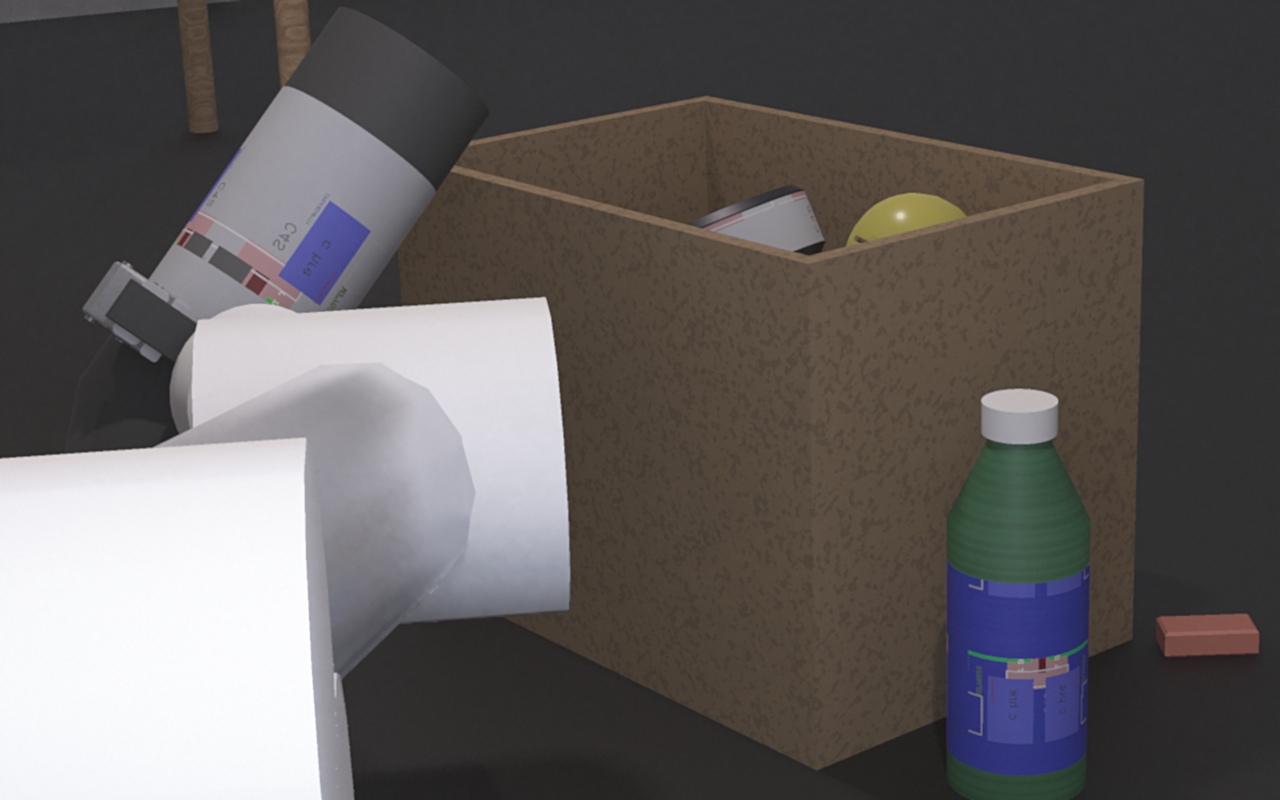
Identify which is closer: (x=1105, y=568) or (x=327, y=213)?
(x=327, y=213)

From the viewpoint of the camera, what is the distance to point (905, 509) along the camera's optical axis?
1.02 m

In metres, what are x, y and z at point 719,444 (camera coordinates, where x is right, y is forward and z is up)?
(0.034, 1.028, -0.019)

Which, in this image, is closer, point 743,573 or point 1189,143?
point 743,573

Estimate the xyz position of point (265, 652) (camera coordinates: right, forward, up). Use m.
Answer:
(-0.076, 0.495, -0.051)

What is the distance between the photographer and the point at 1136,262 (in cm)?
108.3

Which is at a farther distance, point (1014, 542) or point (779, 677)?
point (779, 677)

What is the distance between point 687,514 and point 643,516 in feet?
0.11

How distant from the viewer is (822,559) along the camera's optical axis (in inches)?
39.32

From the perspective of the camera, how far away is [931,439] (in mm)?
1024

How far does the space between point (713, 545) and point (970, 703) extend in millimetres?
135

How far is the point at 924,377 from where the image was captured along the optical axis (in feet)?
3.32

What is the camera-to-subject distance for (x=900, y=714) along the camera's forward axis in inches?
41.34

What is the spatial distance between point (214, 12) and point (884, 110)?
1133mm

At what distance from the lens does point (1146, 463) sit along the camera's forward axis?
1.37 metres

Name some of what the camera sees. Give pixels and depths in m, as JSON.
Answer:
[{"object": "block", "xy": [1207, 635], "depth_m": 1.115}]

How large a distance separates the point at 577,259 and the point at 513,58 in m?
1.69

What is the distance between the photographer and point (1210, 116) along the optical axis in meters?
2.28
